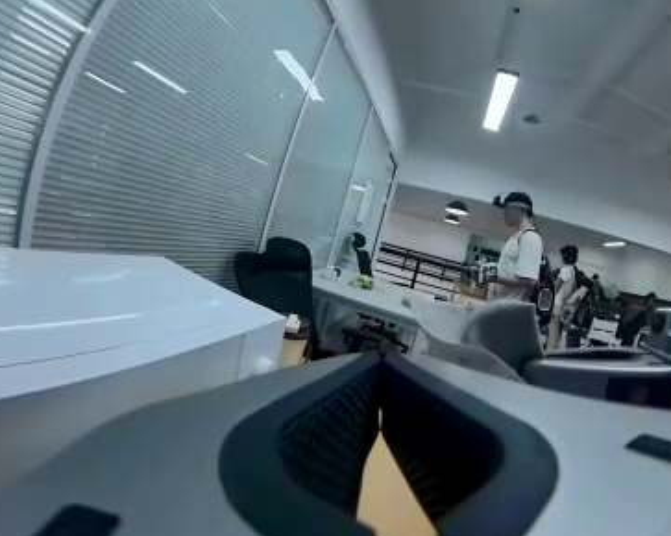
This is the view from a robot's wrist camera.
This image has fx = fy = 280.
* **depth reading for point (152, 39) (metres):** 0.6
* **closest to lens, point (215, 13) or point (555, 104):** point (215, 13)
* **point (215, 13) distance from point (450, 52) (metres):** 2.9
